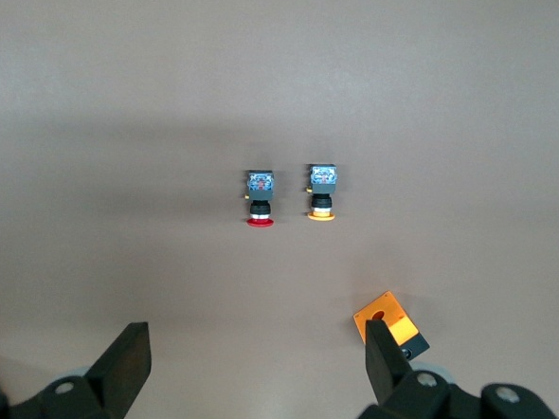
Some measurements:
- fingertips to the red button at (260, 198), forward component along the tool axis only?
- Still 347 mm.
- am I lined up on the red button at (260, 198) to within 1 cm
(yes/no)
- No
